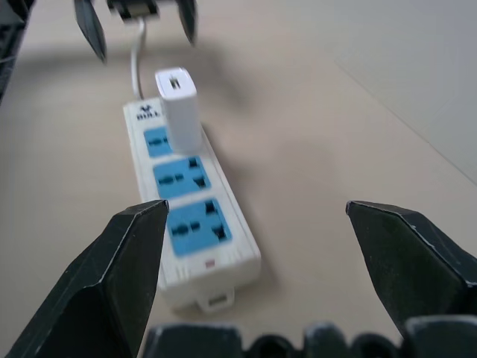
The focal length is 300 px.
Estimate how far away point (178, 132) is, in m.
0.212
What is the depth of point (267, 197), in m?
0.235
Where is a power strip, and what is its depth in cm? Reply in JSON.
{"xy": [211, 257], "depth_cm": 17.1}
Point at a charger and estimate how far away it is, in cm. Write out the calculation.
Position in the image: (176, 86)
Edge pixels: (172, 68), (190, 153)
Size in the image = sqrt((190 - 172)^2 + (153 - 68)^2) = 87 px
Real size ≈ 6.3 cm
Distance = focal length * real size / size in the image = 300 * 6.3 / 87 = 21.7 cm
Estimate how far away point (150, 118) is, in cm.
25.2
